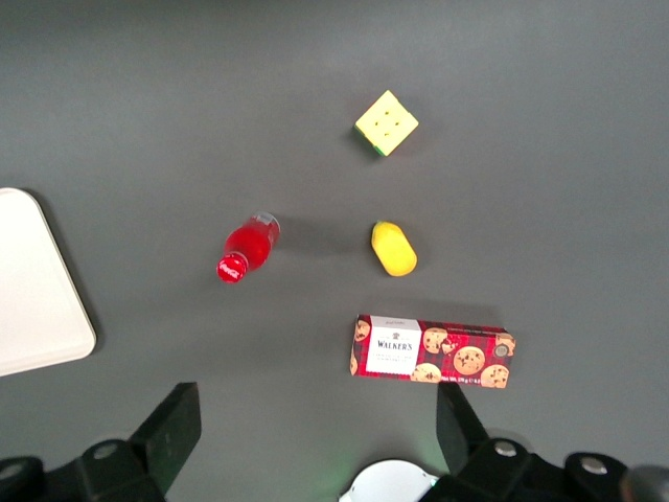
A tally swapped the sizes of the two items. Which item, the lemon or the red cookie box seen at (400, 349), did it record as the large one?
The lemon
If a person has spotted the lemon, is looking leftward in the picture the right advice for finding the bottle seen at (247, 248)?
Yes
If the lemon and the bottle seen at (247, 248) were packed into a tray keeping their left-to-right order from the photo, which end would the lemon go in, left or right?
Right
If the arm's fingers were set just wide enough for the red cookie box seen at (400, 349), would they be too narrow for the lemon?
No
